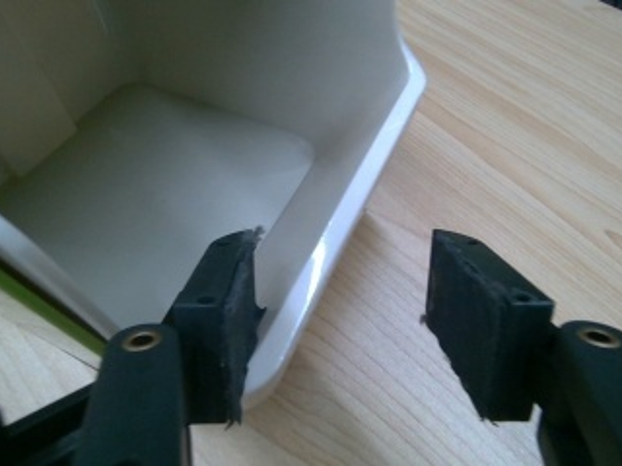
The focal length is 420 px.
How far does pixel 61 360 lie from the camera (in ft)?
0.494

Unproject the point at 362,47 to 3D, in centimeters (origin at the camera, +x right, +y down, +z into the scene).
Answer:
(2.0, -7.1, 16.2)

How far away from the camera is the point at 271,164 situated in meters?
0.204

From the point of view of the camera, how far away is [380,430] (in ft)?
0.457

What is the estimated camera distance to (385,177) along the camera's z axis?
19.8 cm

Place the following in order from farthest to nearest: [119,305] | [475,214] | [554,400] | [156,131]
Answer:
[156,131]
[475,214]
[119,305]
[554,400]

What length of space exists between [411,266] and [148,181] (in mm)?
125

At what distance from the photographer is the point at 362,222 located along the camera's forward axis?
18.4 cm

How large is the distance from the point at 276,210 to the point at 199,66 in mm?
84

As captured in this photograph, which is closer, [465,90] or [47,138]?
[47,138]

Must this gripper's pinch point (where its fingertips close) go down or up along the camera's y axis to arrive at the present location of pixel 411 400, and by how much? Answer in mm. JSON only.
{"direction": "down", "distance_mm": 51}

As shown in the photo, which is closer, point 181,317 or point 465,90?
point 181,317

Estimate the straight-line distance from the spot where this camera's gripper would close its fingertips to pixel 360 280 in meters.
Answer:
0.059

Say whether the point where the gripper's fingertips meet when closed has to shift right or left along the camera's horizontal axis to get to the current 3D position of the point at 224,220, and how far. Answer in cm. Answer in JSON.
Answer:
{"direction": "left", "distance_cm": 4.6}

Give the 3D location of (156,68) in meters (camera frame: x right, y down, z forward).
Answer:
(-0.081, -0.086, 0.219)

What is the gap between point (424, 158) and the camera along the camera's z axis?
0.205 metres

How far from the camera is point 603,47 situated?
259 mm

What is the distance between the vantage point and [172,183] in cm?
19.7

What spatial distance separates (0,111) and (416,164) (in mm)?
186

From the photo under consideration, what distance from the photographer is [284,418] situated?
0.141 m

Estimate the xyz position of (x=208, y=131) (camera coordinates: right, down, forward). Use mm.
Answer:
(-52, -52, 214)

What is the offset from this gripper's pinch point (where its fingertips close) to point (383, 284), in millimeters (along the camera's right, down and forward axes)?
(21, 14, 56)

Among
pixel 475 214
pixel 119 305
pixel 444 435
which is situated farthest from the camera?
pixel 475 214

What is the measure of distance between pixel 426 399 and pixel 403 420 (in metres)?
0.011

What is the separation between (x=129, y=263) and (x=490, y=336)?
14.7cm

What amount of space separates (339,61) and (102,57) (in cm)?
12.4

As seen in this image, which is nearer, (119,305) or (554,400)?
(554,400)
